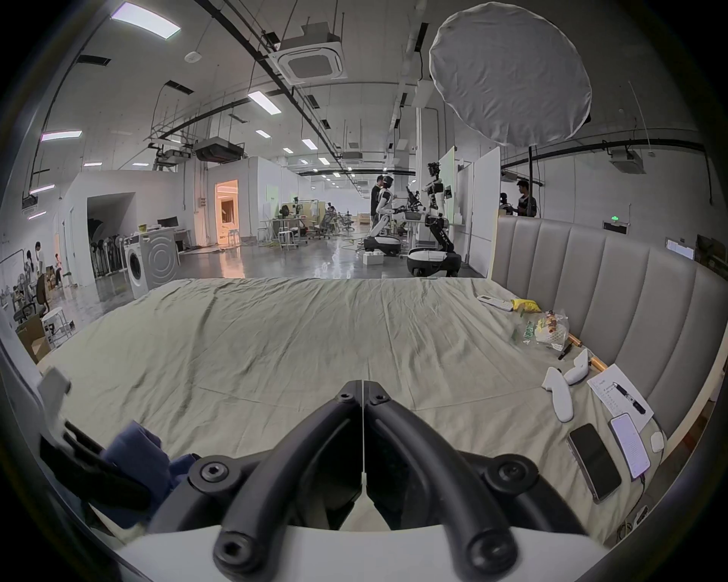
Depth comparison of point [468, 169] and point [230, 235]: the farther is point [230, 235].
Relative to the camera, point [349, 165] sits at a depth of 6.85 m.
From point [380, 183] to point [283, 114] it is 4.60 m.
